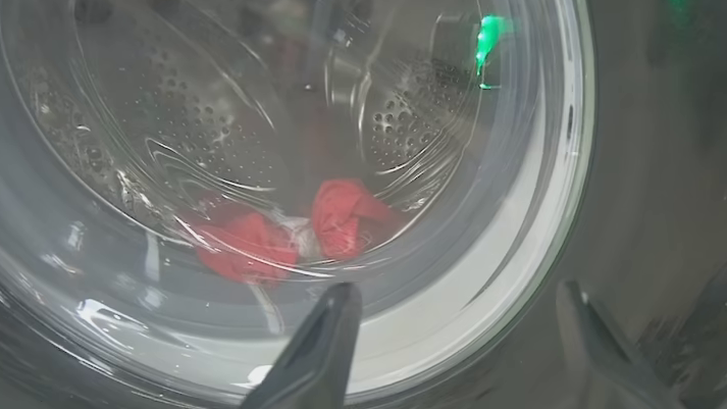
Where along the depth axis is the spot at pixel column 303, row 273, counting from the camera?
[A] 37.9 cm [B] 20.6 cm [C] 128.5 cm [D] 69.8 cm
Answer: [A] 37.9 cm
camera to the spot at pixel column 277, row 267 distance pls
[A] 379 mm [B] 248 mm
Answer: [A] 379 mm
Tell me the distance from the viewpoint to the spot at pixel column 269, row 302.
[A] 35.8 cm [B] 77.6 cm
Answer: [A] 35.8 cm
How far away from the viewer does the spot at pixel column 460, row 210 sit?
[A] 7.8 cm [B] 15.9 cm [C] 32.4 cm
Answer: [C] 32.4 cm
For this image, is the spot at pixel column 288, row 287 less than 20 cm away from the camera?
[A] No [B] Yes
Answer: [A] No
